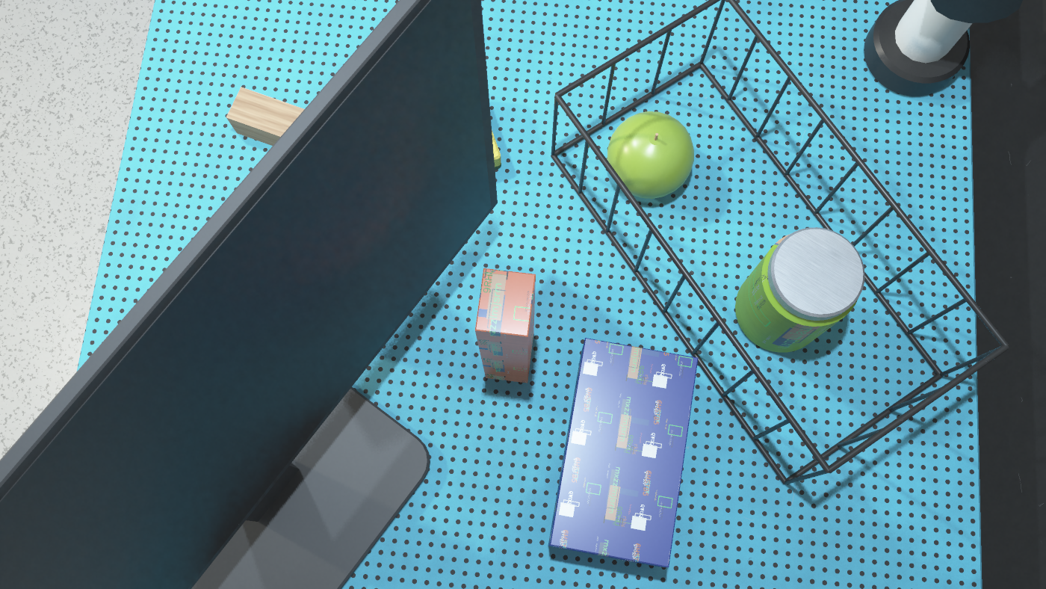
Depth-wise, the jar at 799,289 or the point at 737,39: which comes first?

jar at 799,289

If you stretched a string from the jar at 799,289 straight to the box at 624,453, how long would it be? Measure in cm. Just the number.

19.0

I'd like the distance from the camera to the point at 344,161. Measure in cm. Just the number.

50.4

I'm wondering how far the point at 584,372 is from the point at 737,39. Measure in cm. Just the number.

38.1

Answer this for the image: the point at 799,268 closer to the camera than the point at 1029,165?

Yes.

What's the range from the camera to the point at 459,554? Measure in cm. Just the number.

84.6

